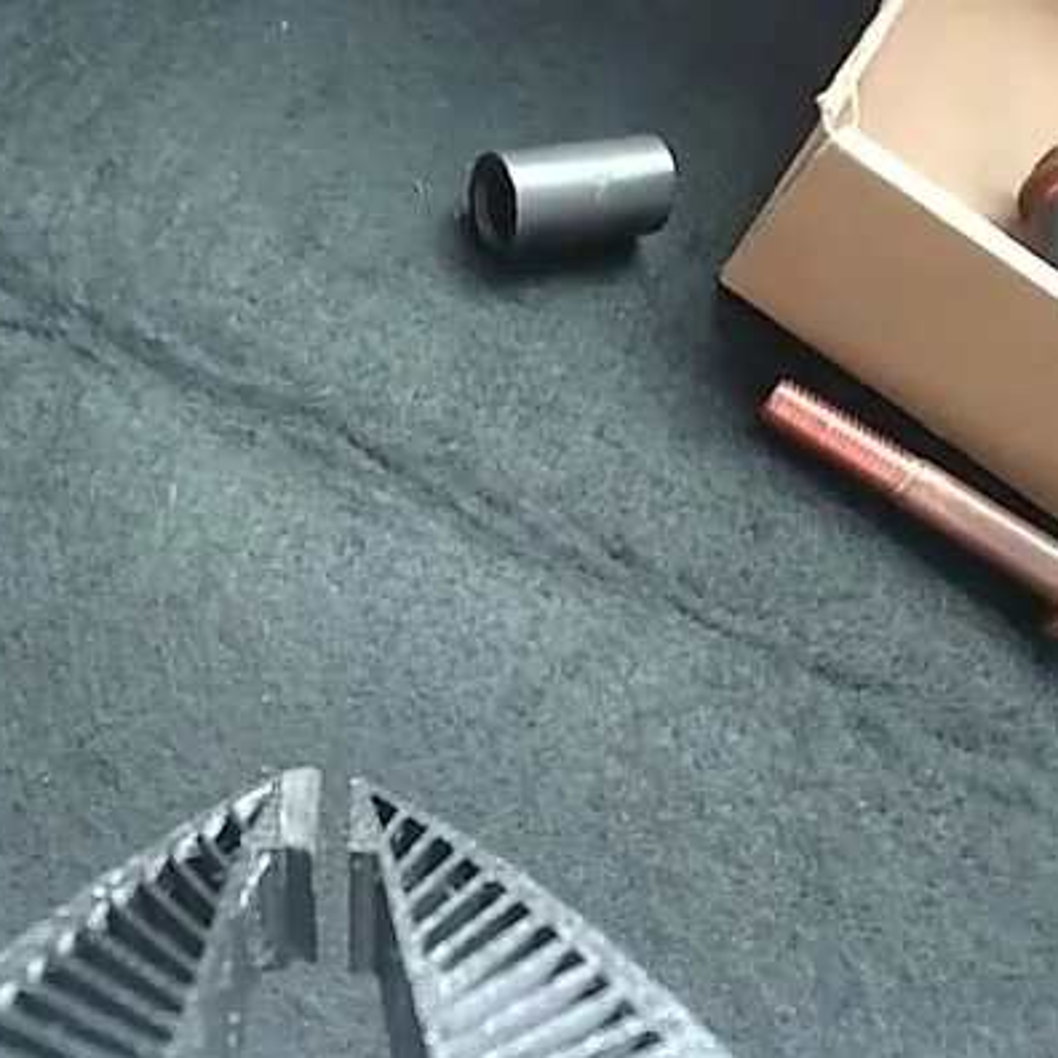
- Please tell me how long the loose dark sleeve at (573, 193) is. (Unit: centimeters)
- 3.9 cm
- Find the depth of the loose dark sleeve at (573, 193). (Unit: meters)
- 0.222 m
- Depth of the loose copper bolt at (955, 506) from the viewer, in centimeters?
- 22.7 cm
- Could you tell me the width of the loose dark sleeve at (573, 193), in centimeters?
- 1.9 cm
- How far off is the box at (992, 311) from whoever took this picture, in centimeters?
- 21.1 cm
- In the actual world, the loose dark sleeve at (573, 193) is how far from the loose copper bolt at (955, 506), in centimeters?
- 9.2 cm
